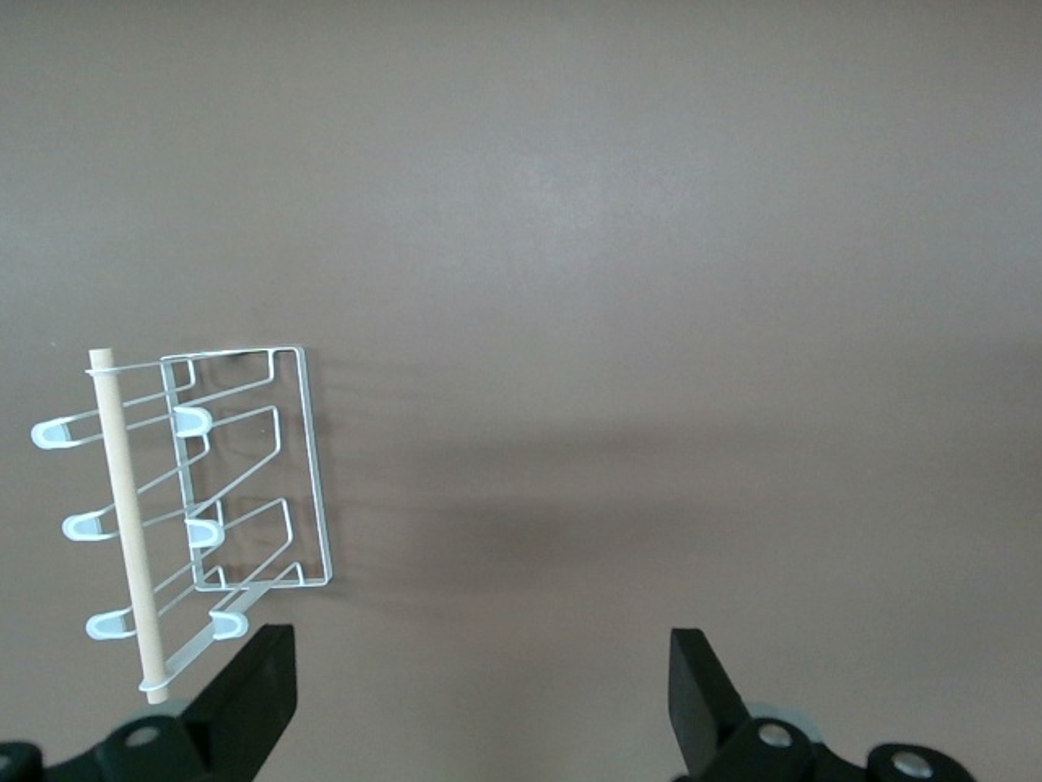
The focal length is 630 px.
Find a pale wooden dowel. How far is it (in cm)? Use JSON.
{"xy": [129, 522], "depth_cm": 42.2}
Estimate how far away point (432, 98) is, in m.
0.526
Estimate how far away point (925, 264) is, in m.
0.523
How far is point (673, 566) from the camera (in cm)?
58.0
